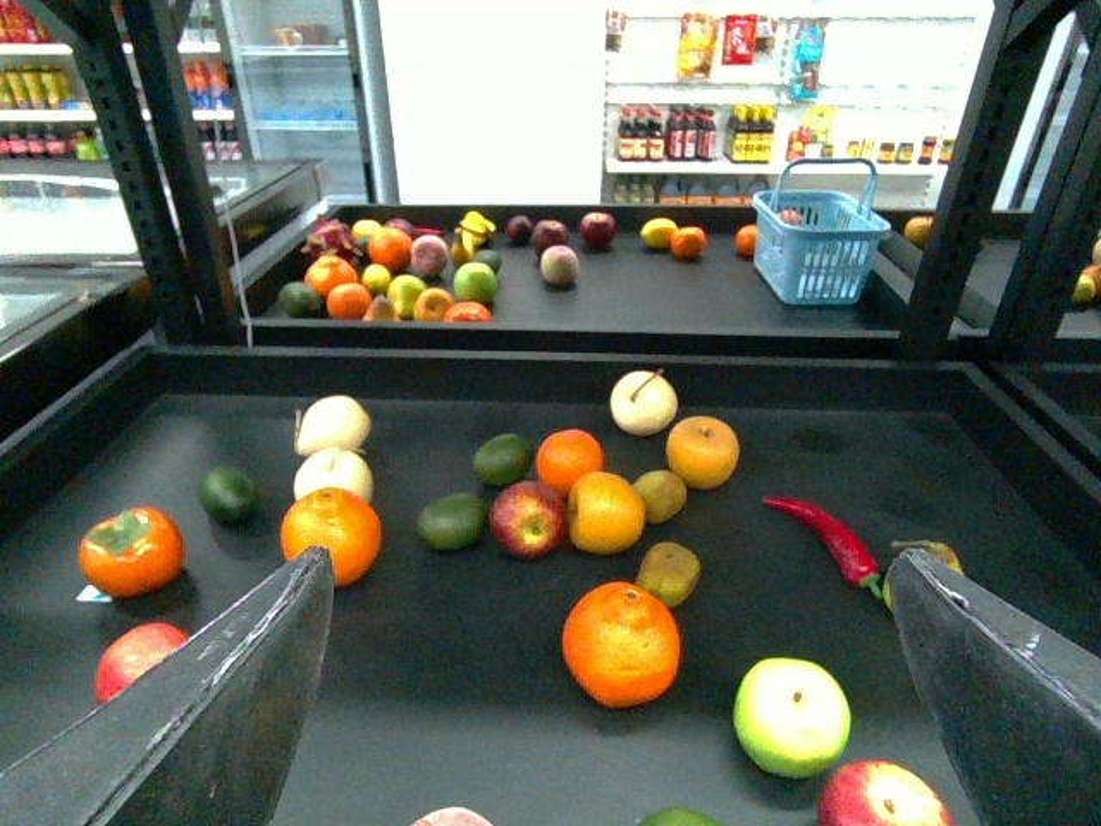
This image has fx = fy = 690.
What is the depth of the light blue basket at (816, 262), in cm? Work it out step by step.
Real size ≈ 25.7 cm
Edges: (758, 233), (891, 229)
Size in pixels = √((891 - 758)² + (233 - 229)²) = 133 px
Depth = focal length · real size / size in pixels = 690 · 25.7 / 133 = 133.3 cm
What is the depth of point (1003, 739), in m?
0.08
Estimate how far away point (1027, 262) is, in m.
0.96
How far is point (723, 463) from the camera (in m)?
0.81
